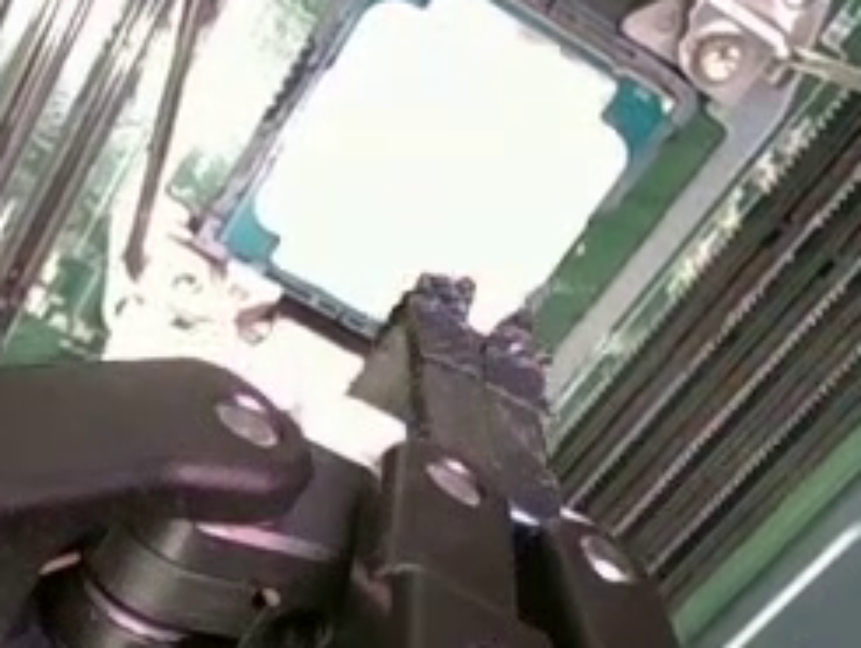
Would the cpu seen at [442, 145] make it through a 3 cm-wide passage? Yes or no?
No

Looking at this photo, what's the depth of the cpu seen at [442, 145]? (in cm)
Depth: 19.5 cm.

